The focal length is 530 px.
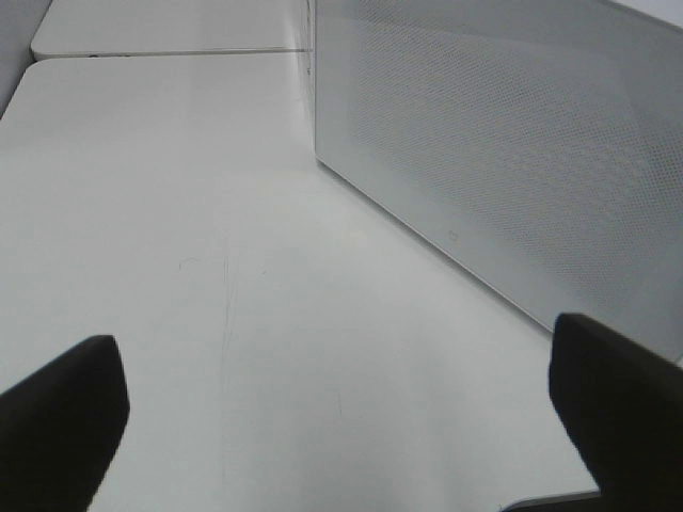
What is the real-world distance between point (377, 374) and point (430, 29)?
251 millimetres

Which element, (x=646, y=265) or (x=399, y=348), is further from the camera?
(x=399, y=348)

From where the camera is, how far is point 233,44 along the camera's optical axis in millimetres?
715

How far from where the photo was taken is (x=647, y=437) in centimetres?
8.9

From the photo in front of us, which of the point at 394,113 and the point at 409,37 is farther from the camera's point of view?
the point at 394,113

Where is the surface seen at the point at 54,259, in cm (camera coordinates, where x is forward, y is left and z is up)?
(46.4, 24.9, -2.4)

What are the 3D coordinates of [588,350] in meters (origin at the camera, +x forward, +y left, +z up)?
(0.105, -0.049, -0.023)

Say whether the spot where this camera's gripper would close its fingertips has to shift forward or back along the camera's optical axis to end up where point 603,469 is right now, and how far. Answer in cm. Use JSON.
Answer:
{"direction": "back", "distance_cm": 1.8}

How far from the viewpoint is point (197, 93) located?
2.096 ft

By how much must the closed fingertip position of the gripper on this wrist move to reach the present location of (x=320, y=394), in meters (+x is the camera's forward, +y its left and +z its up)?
(0.268, 0.014, -0.087)

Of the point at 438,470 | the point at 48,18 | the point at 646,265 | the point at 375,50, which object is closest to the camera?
the point at 646,265

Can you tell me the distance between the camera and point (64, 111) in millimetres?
607

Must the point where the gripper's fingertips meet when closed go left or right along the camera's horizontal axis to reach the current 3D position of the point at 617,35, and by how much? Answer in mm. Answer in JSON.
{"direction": "right", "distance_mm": 141}

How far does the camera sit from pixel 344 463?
14.03 inches

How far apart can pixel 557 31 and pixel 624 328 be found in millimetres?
200

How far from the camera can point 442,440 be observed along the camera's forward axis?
37.0 centimetres

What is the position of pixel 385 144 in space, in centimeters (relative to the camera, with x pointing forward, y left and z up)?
(45.1, -4.0, 7.6)

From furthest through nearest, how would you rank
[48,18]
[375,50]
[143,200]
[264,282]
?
[48,18], [143,200], [264,282], [375,50]

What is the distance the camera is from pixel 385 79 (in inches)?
16.17

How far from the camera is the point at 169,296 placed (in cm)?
44.3

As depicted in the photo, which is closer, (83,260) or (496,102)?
(496,102)

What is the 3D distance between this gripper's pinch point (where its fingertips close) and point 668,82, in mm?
241

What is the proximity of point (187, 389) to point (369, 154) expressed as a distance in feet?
0.816

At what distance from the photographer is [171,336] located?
41.7 centimetres

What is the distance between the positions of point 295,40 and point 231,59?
9.7 cm

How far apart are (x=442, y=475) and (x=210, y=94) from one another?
48.9 centimetres

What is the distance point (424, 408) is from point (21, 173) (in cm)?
45.2
